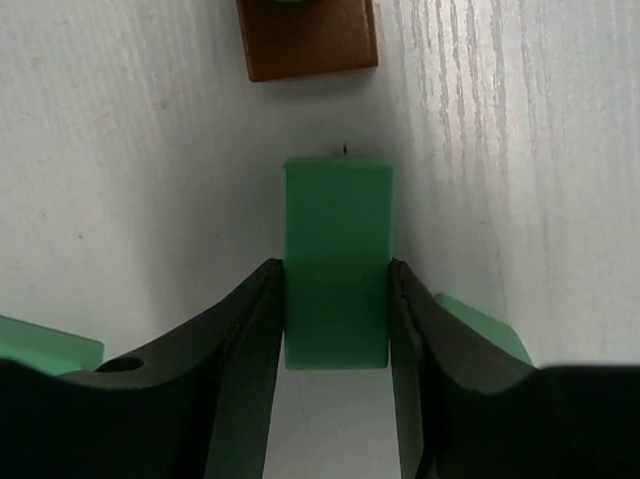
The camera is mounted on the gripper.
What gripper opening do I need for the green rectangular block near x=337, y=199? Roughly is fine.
28 mm.
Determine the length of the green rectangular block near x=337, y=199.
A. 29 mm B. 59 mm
B
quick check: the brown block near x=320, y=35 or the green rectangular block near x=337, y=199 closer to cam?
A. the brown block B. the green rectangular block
A
